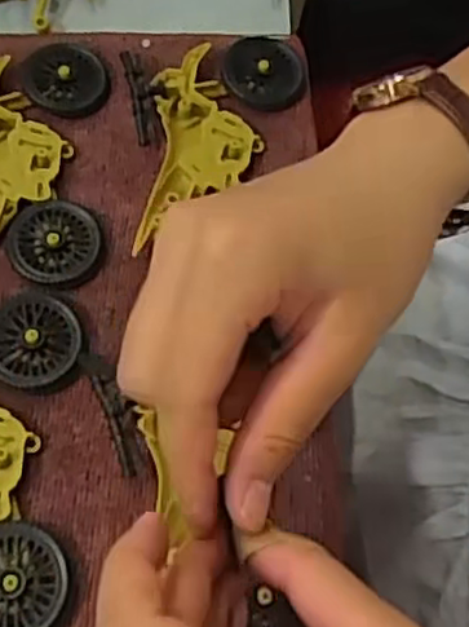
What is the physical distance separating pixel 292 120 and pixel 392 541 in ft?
0.605

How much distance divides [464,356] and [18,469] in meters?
0.201

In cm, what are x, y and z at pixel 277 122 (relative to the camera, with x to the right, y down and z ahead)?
(1.9, -8.4, 37.3)

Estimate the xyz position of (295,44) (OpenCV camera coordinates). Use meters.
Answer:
(0.028, -0.125, 0.391)

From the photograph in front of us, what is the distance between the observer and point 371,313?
23.5cm

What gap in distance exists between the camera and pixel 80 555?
301 millimetres

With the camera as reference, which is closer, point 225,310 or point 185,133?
point 225,310

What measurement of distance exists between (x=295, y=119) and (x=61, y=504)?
186 mm

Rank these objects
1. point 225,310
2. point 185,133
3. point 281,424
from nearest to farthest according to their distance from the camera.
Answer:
point 225,310
point 281,424
point 185,133

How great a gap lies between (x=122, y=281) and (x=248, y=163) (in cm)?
7.4

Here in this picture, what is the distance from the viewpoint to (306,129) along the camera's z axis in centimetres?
37.2

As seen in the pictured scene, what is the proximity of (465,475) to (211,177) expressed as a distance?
15.4 centimetres

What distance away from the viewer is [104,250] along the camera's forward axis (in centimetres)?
34.6

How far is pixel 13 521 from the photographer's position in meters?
0.300

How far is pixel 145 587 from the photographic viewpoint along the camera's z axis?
0.647 feet

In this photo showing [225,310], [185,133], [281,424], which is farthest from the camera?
[185,133]

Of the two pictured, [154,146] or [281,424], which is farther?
[154,146]

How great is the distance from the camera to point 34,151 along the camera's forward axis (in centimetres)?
35.8

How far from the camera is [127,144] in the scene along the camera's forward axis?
0.373 metres

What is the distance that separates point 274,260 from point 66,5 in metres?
0.255

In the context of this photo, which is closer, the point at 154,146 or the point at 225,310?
the point at 225,310

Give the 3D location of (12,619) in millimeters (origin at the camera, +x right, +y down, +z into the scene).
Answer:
(-72, 97, 290)

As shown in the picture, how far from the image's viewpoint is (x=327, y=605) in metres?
0.229
